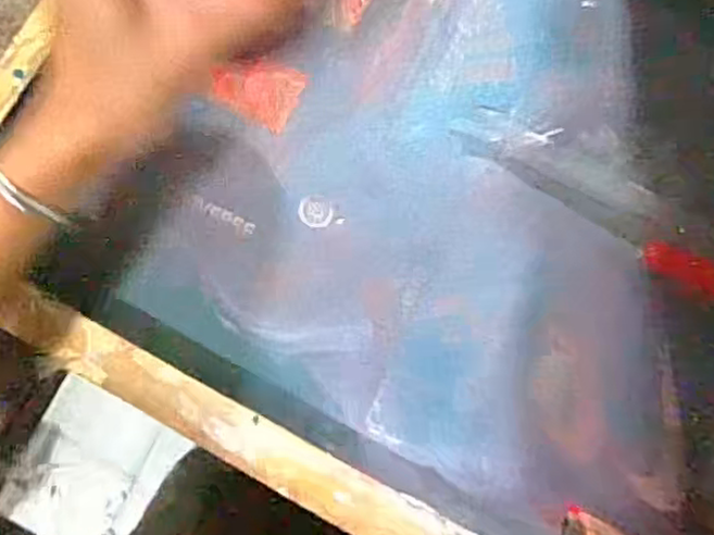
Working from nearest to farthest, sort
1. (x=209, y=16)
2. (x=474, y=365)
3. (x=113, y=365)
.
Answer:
(x=209, y=16) < (x=113, y=365) < (x=474, y=365)

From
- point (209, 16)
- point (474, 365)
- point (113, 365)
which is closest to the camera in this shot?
point (209, 16)

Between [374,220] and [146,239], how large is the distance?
0.476 ft

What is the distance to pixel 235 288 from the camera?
46.1 cm

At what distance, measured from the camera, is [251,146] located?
0.474 meters

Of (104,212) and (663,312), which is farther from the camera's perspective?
(663,312)

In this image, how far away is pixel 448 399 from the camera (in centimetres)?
46.6

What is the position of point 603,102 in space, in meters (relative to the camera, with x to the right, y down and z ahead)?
(0.162, -0.114, 0.516)

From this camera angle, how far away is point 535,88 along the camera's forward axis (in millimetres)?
506

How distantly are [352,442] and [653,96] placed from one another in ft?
1.004

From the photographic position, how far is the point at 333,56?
500 mm

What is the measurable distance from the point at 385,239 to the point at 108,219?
0.571 feet

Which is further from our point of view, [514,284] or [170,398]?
[514,284]

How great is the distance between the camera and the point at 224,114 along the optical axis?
0.473 meters

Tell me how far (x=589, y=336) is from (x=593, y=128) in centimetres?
13.6

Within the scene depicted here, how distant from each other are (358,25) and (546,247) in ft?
0.636

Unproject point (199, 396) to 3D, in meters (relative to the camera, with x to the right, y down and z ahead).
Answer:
(-0.088, 0.069, 0.406)

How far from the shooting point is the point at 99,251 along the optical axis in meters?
0.427

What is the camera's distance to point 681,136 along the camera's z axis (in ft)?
1.694

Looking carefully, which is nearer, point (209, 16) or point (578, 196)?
point (209, 16)

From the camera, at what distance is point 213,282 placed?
45.8cm

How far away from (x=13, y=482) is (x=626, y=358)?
0.376 metres

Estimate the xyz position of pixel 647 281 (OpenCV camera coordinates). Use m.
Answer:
(0.175, 0.004, 0.498)
